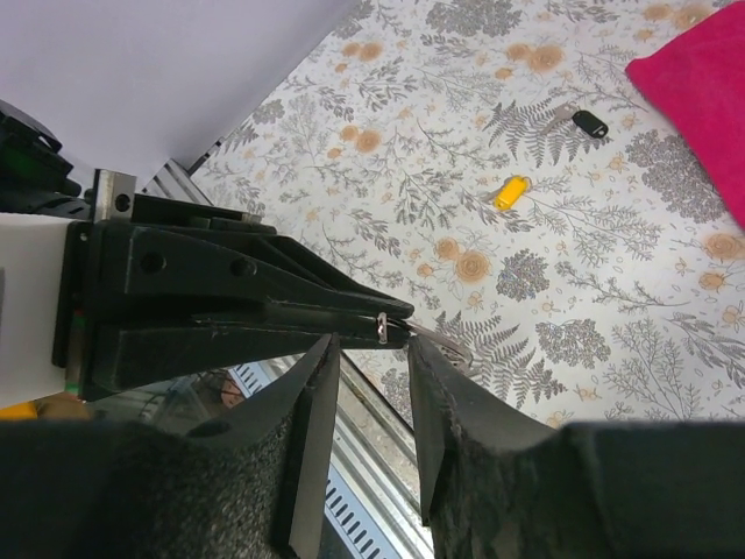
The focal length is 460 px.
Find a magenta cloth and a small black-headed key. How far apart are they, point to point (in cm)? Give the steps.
Magenta cloth: at (692, 78), depth ≈ 49.8 cm
Small black-headed key: at (594, 127), depth ≈ 54.3 cm
Gap across the image ≈ 9.5 cm
Depth gap = 54.3 - 49.8 = 4.5 cm
Total distance = √(gap across the image² + depth gap²) = √(9.5² + 4.5²) = 10.5 cm
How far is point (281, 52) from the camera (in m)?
0.828
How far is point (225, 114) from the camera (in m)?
0.843
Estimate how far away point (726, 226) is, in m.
0.456
